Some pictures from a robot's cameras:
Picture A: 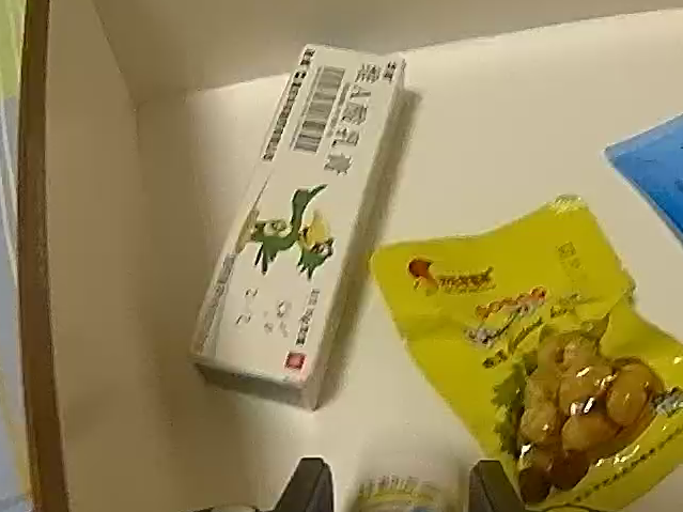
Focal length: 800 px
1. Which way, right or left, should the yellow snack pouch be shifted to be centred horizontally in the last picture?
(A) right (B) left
(B)
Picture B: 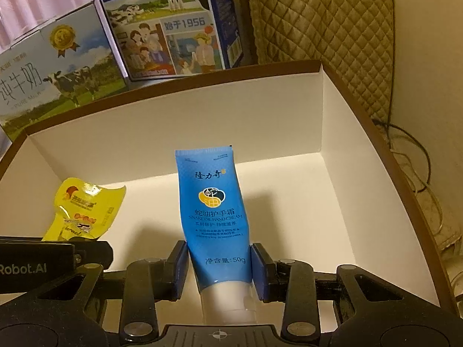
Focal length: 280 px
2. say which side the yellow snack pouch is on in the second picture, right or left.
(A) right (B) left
(B)
